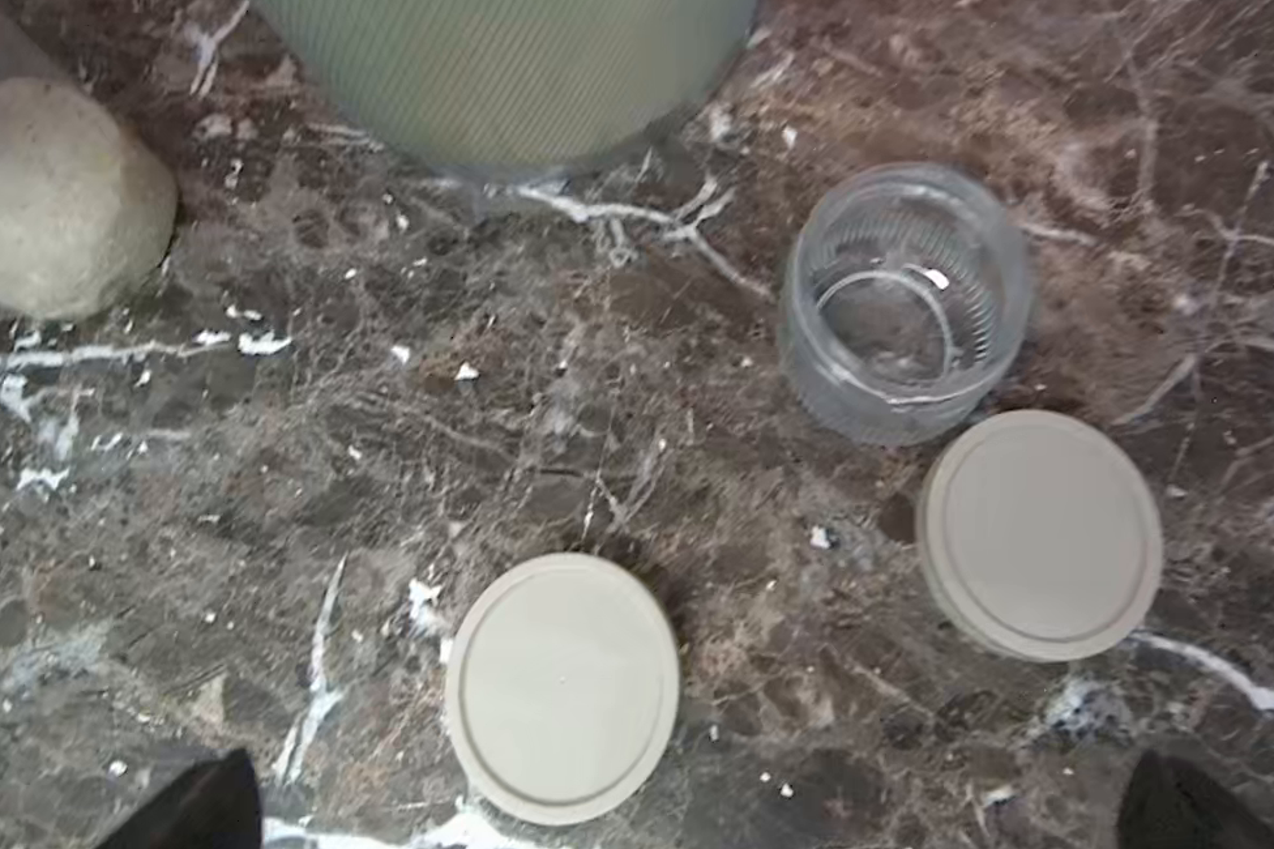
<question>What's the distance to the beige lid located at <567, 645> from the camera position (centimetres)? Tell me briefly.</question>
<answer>The estimated depth of the beige lid located at <567, 645> from the camera is 30.1 cm.</answer>
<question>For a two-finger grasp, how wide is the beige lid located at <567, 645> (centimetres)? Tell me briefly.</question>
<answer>Measured across, the beige lid located at <567, 645> comes to 7.9 cm.</answer>
